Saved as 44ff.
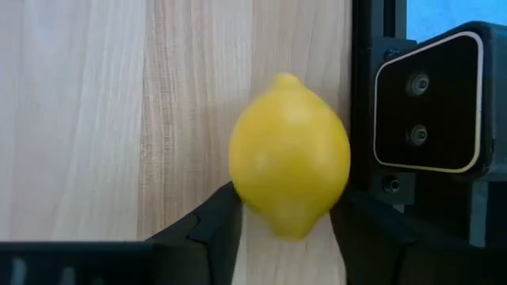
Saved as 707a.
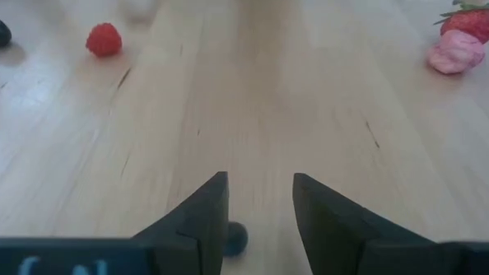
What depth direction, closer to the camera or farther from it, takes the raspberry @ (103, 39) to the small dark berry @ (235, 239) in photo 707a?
closer
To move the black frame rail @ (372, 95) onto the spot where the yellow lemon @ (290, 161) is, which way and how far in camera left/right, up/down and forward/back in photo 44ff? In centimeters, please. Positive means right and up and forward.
[-4, -3, -3]
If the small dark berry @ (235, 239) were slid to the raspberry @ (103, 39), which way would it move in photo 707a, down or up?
up
